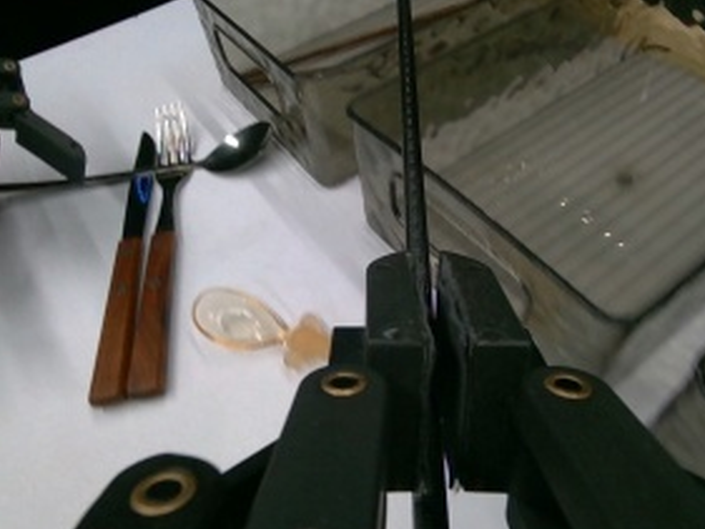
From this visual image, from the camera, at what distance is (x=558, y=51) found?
1.033 ft

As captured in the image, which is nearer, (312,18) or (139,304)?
(139,304)

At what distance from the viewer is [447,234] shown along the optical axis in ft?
0.745

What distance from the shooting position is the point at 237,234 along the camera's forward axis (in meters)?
0.311

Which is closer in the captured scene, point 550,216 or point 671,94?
point 550,216

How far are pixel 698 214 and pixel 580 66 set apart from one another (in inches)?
4.83

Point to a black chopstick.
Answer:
(410,119)

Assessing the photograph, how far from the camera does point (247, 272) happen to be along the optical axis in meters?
0.293

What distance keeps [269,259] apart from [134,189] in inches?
4.28

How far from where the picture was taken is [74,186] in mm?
355

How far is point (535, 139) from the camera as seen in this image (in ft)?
1.073

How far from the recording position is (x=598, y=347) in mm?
183

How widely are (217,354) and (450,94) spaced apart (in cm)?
17.9

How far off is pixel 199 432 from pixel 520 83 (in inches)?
10.02

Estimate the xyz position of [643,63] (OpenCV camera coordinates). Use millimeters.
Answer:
(197, -136, 360)

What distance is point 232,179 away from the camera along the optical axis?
1.113ft

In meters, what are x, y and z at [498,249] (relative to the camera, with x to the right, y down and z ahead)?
(0.053, -0.006, 0.197)

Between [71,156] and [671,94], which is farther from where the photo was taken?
[671,94]
